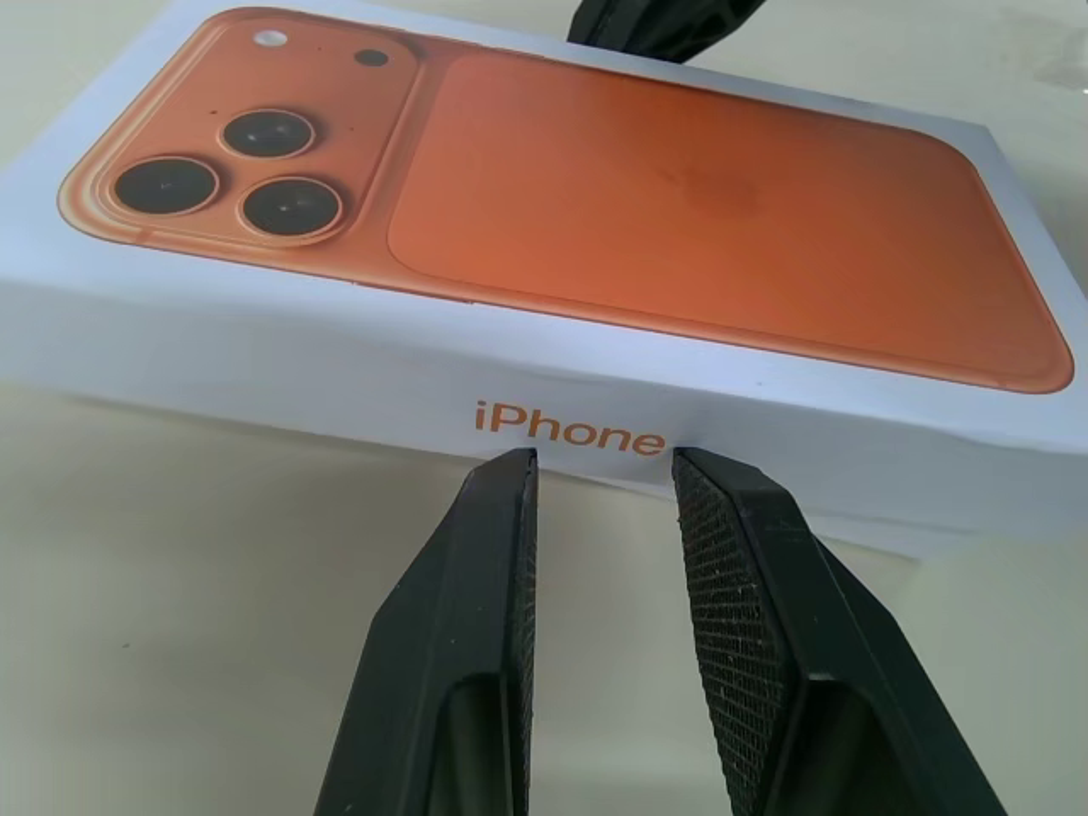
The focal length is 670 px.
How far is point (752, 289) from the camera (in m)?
0.105
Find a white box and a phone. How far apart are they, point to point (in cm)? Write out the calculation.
White box: pixel (908, 463), depth ≈ 10.0 cm
Phone: pixel (300, 143), depth ≈ 11.3 cm
Gap in the image plane ≈ 11.0 cm
Depth gap = 11.3 - 10.0 = 1.3 cm
Straight-line distance = √(gap in the image plane² + depth gap²) = √(11.0² + 1.3²) = 11.1 cm
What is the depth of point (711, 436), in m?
0.098
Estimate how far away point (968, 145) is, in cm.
14.7
